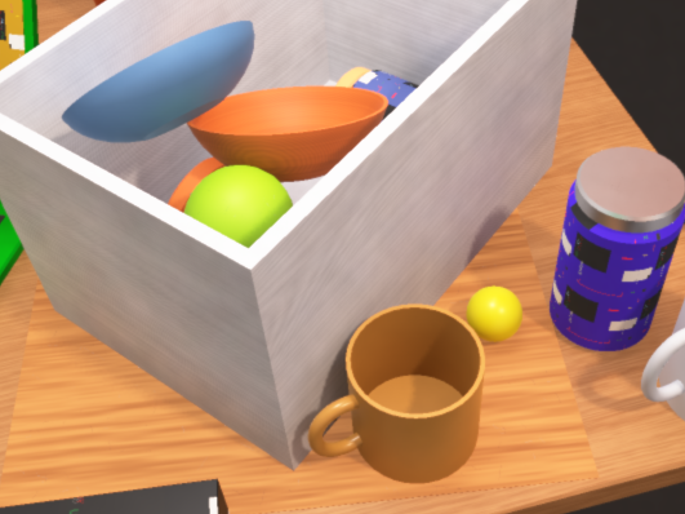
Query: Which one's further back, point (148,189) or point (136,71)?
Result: Point (148,189)
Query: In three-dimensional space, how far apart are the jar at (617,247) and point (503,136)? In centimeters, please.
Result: Roughly 14.3 cm
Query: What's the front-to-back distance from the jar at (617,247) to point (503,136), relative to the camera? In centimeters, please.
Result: Roughly 9.8 cm
